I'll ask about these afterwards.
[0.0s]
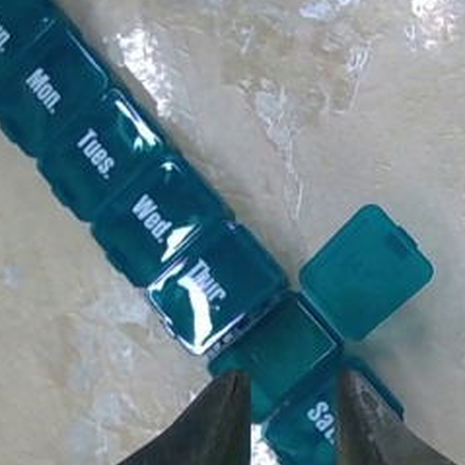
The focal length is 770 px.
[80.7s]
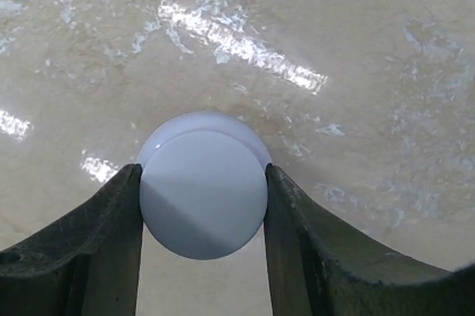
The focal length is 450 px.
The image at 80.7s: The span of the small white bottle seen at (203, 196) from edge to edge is 38 mm.
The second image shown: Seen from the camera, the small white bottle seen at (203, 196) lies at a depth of 133 mm.
